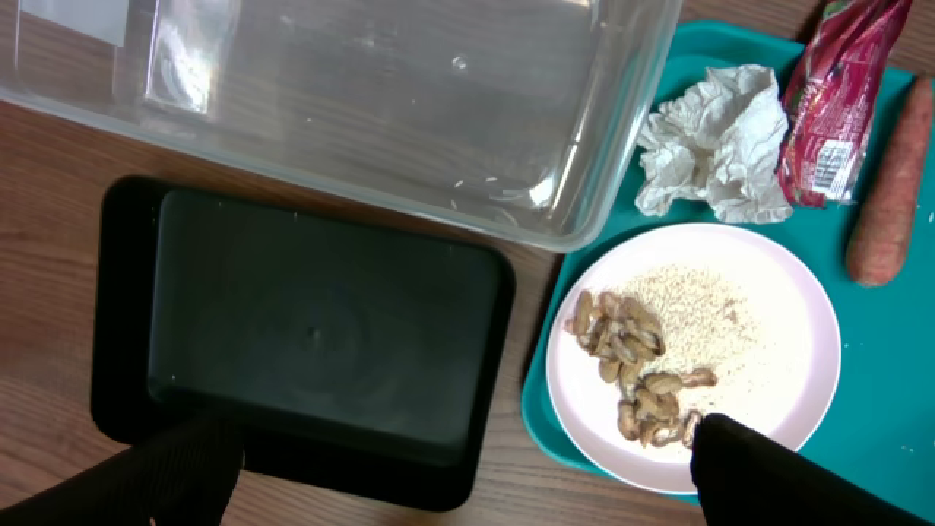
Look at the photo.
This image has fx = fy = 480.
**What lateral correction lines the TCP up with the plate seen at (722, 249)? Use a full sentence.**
The lateral move that lines the hand up with the plate seen at (722, 249) is 163 millimeters to the right.

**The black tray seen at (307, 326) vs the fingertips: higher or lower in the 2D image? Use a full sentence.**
The black tray seen at (307, 326) is higher in the 2D image.

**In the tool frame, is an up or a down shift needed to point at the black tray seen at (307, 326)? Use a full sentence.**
In the gripper's frame, the vertical direction toward the black tray seen at (307, 326) is down.

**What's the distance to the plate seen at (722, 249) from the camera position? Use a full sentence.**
Seen from the camera, the plate seen at (722, 249) lies at a depth of 303 millimeters.

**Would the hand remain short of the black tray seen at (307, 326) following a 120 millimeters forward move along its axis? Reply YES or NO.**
YES.

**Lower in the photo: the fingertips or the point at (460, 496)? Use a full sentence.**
In the photo, the point at (460, 496) appears lower than the fingertips.

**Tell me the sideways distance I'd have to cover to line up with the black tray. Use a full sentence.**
Compared with the fingertips, the black tray sits off to the side by 118 millimeters to the left.

